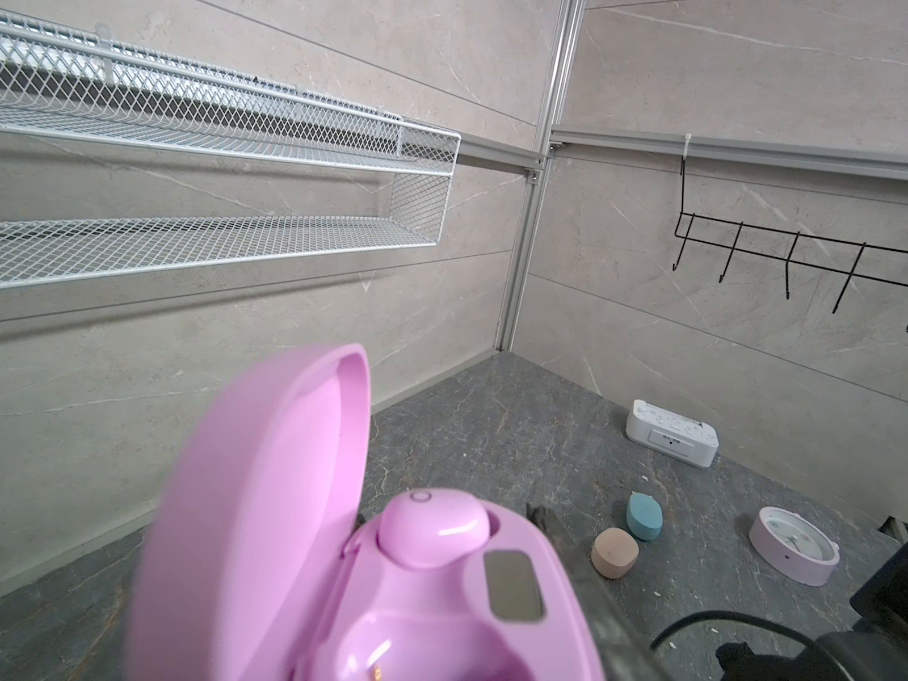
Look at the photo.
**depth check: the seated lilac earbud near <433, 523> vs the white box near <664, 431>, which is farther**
the white box

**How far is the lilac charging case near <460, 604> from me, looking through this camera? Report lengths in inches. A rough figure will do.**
around 2in

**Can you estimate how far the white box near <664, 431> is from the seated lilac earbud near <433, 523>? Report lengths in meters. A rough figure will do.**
around 0.71m

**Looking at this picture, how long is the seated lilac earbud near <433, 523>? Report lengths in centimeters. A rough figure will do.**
around 2cm

